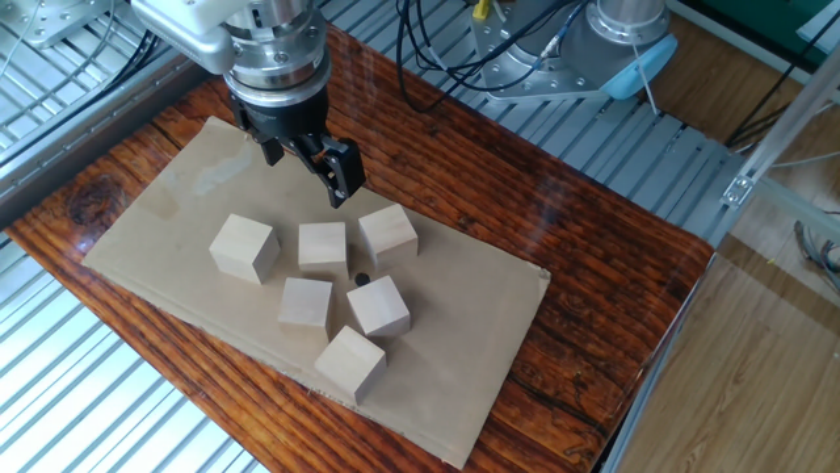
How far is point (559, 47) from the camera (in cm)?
92.7
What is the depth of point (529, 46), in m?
0.98
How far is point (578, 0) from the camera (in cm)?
89.1
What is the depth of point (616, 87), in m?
0.88
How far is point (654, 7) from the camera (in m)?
0.78
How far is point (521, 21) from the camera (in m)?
0.96
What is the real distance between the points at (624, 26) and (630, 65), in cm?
6.0
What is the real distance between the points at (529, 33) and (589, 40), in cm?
12.6
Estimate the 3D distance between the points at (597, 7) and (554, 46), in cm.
11.5
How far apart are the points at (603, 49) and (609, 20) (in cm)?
4.5
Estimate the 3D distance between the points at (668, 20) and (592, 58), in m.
0.11
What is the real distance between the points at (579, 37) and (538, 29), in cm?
7.6
